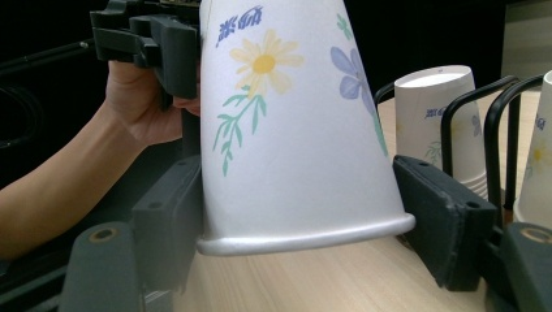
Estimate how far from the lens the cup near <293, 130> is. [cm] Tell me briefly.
I'd estimate 6.2 centimetres.
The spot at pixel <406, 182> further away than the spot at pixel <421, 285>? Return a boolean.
false
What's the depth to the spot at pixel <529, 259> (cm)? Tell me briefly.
Somewhere near 4.9 centimetres.
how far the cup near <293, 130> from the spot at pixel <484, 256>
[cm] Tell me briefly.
approx 5.0 centimetres
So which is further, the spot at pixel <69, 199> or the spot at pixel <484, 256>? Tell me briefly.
I'd go with the spot at pixel <69, 199>.
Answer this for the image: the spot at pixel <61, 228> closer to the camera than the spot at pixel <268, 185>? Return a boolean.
false
